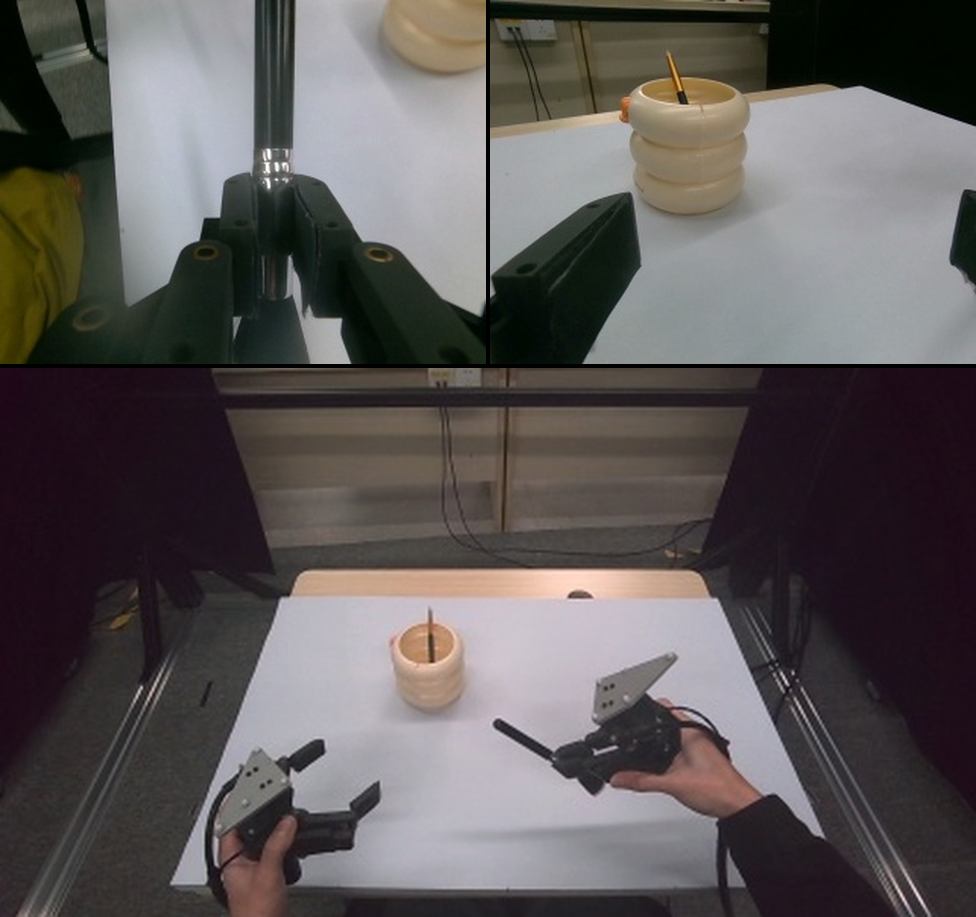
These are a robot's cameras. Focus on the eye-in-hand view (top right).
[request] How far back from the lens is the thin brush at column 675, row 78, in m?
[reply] That's 0.305 m.
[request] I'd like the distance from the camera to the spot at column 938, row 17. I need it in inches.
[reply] 37.4 in or so.
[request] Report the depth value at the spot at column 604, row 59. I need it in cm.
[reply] 145.5 cm.
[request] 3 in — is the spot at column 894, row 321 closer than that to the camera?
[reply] no
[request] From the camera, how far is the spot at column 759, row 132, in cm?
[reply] Somewhere near 46.2 cm.
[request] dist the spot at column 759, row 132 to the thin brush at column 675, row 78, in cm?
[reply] About 18.2 cm.
